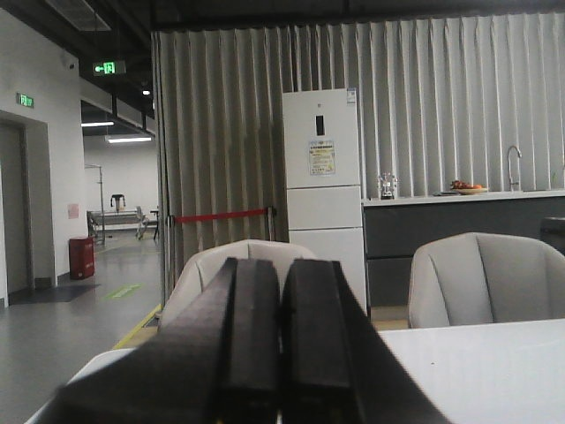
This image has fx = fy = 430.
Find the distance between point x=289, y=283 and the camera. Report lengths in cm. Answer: 10.6 centimeters or so.
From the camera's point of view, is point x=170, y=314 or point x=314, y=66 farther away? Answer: It's point x=314, y=66.
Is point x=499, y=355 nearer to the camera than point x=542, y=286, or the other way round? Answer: It's point x=499, y=355.
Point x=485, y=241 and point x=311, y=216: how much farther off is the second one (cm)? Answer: Estimated 211.2 centimeters.
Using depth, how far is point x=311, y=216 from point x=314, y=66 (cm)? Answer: 136.1 centimeters or so.
